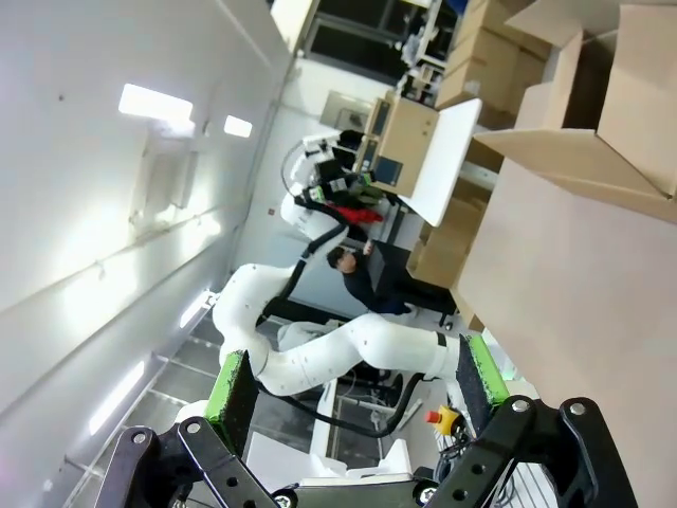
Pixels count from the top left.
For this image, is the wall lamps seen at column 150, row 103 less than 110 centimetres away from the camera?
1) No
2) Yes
1
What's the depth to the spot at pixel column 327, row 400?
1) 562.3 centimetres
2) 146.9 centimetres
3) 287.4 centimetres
3
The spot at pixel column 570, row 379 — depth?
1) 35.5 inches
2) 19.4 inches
2
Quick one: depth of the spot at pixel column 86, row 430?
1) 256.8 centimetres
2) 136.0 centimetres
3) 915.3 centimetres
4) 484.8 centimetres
1
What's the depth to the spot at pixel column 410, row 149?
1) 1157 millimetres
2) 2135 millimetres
2
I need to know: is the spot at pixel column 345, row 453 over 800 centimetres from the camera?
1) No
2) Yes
1
